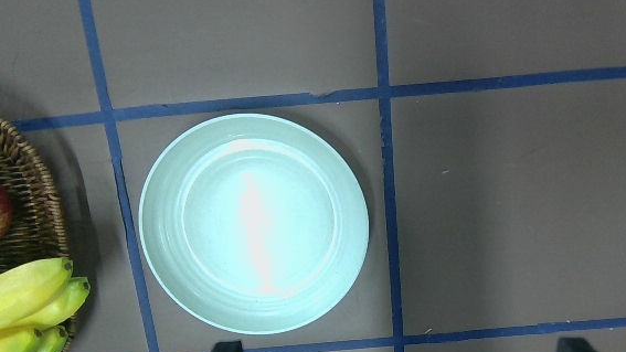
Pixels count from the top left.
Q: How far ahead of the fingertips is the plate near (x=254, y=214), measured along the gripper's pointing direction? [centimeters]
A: 30.4
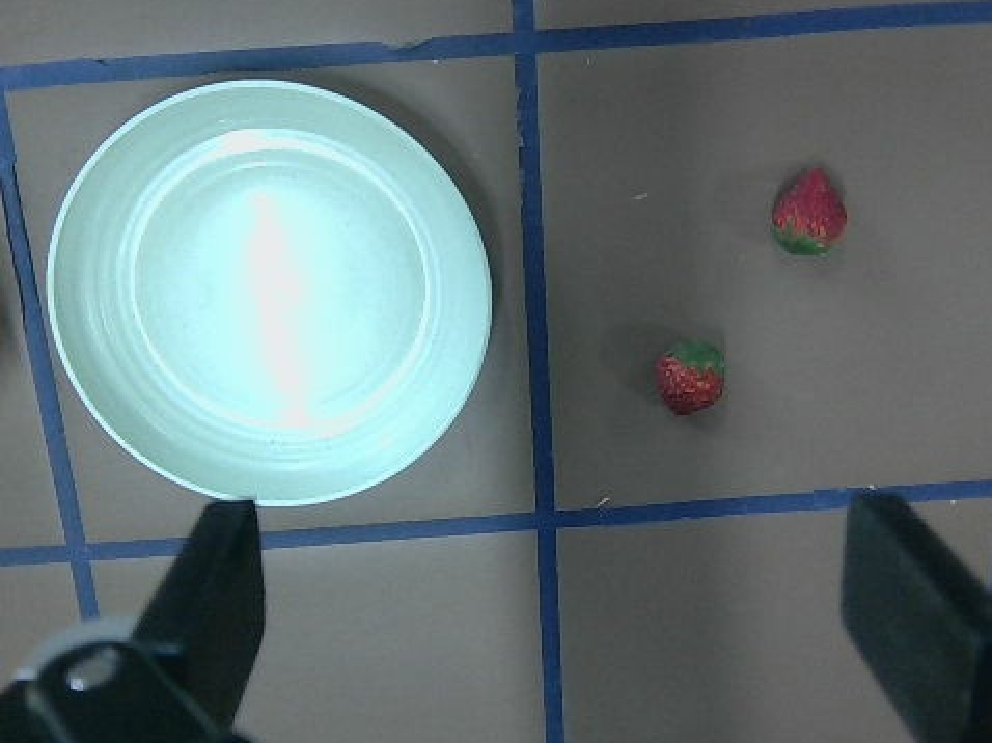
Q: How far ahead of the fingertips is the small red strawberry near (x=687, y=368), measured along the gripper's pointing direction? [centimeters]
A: 28.6
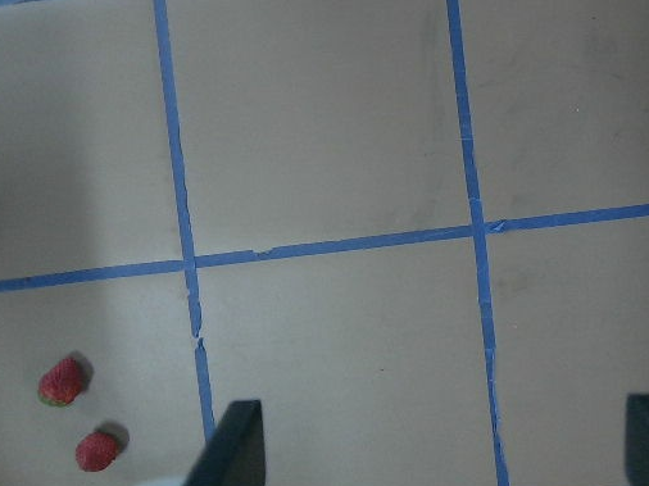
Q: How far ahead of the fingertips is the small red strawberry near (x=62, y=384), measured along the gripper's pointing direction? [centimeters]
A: 30.1
